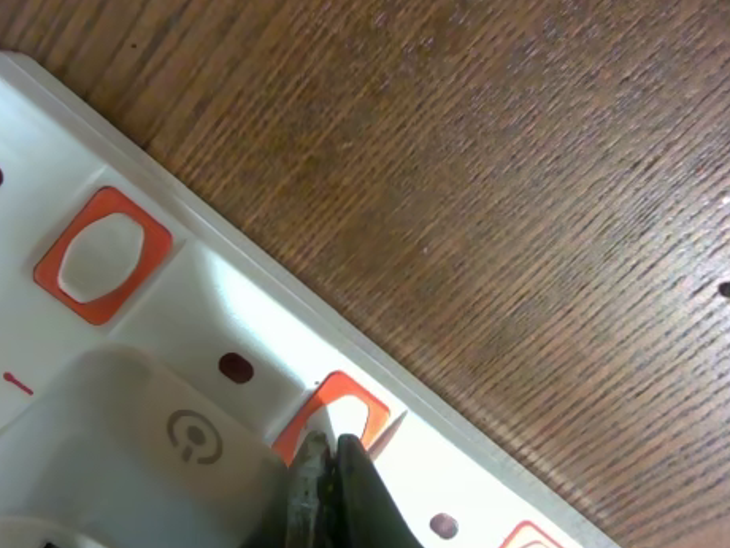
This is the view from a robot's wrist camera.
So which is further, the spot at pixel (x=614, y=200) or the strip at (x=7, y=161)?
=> spot at pixel (x=614, y=200)
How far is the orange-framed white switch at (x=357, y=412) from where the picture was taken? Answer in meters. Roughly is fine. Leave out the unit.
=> 0.11
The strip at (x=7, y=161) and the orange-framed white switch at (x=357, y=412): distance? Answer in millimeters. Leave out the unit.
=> 83
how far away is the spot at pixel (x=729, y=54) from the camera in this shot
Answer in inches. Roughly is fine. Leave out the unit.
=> 4
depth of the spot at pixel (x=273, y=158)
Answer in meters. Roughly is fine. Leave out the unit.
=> 0.11
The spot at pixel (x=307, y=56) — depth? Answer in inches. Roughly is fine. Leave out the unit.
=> 4
